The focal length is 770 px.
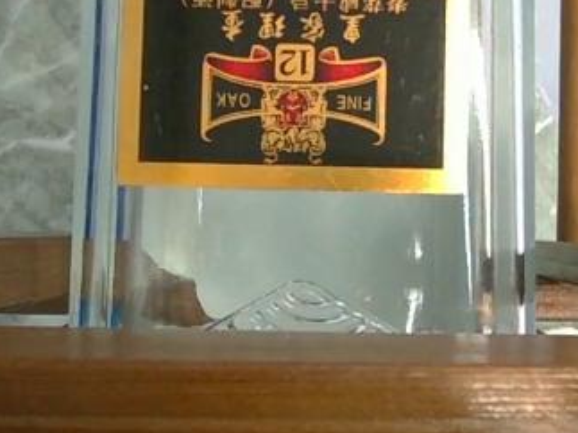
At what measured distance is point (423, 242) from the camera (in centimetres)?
10.0

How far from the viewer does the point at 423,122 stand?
0.10 meters

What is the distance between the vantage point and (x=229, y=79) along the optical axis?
0.10 m

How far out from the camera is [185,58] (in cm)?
10.0

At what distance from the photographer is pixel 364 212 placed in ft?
0.33

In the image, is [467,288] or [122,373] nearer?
[122,373]

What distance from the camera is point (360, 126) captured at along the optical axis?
3.89 inches

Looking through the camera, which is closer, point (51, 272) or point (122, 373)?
point (122, 373)

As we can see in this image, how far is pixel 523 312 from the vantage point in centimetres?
10.6

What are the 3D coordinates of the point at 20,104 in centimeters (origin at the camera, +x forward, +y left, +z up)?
(24.5, 8.2, 3.4)

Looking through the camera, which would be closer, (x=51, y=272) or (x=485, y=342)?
(x=485, y=342)

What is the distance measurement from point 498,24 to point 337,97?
0.083 ft

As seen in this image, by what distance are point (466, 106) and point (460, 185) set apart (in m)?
0.01

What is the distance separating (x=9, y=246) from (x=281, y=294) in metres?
0.03

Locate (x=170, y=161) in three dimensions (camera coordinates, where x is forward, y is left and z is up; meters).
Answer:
(0.100, 0.015, 0.007)

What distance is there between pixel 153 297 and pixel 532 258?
2.09 inches

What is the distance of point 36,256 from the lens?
9.6 centimetres

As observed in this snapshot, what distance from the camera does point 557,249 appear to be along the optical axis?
0.16m

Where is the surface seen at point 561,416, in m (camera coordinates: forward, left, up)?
(0.062, -0.022, -0.016)

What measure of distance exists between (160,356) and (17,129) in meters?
0.20
